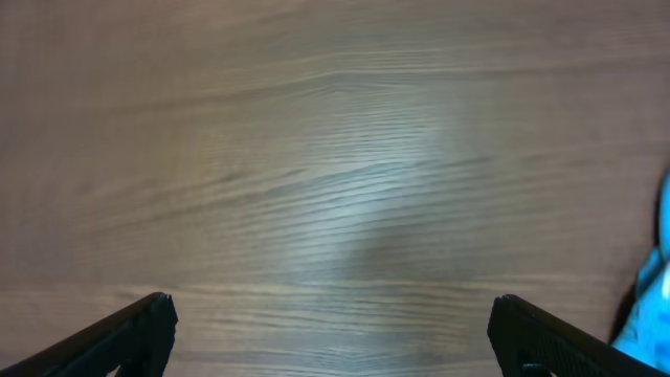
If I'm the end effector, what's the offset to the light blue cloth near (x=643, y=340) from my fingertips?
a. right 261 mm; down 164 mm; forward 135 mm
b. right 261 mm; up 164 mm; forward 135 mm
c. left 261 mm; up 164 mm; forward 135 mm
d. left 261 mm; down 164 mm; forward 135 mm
a
